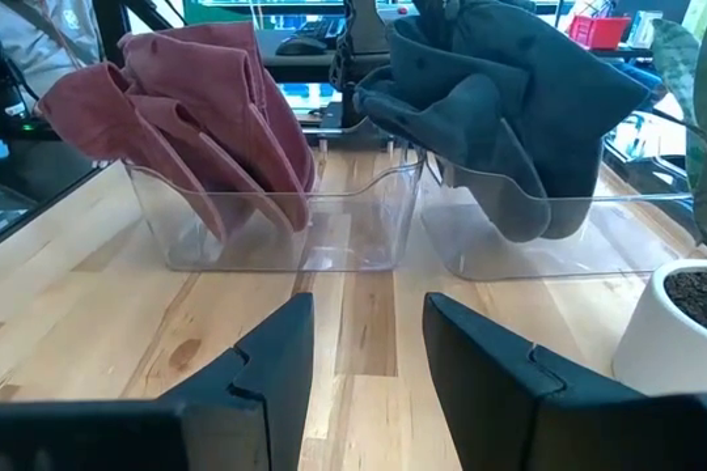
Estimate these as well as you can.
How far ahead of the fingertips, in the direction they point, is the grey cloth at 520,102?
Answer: About 9 inches
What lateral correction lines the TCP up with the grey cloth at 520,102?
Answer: Right: 5 inches
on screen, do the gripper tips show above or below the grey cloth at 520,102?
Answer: Below
